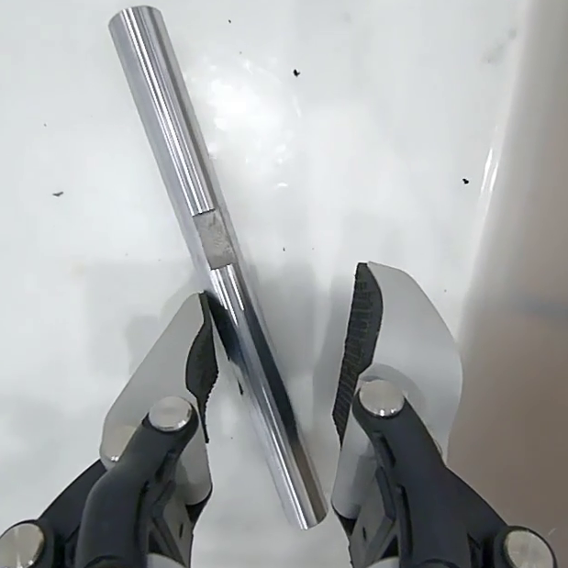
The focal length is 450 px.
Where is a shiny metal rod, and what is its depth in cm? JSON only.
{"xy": [138, 30], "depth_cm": 10.4}
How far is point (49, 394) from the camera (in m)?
0.13
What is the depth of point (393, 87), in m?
0.12
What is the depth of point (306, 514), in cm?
13.9
